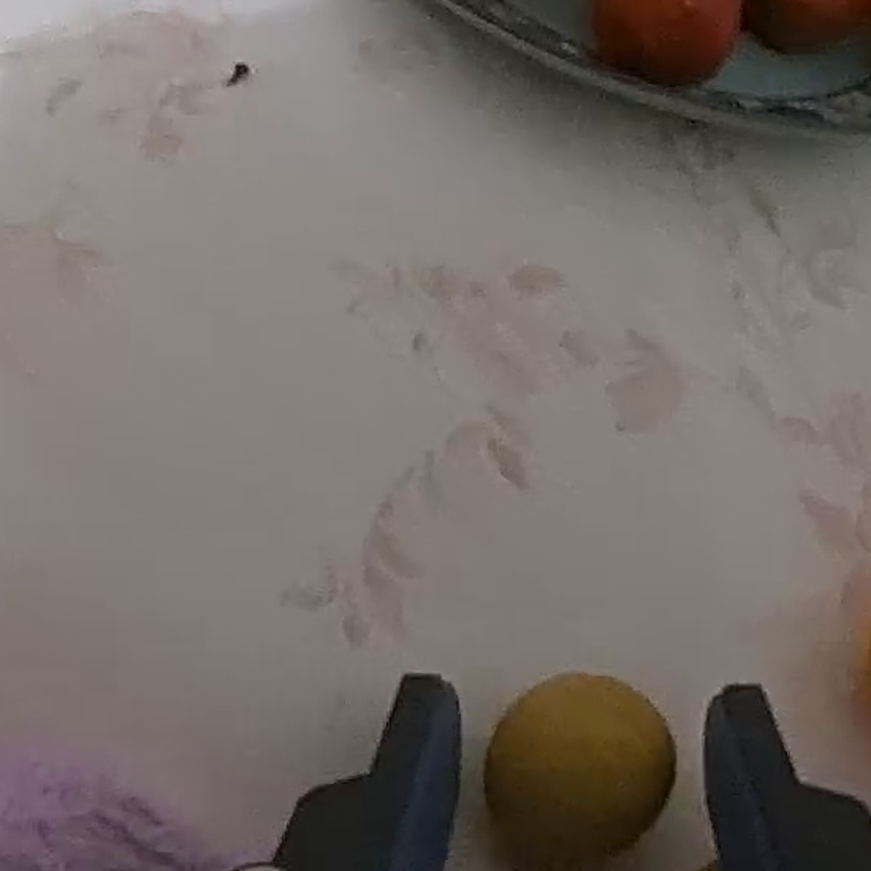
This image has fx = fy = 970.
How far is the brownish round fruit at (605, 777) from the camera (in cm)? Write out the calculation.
Real size ≈ 2.4 cm
Edges: (482, 777), (675, 777)
Size in pixels = 675 − 482 = 193 px
Distance from the camera = focal length × real size / size in pixels = 970 × 2.4 / 193 = 12.1 cm
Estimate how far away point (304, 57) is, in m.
0.185
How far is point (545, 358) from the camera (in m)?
0.163
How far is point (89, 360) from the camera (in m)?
0.141
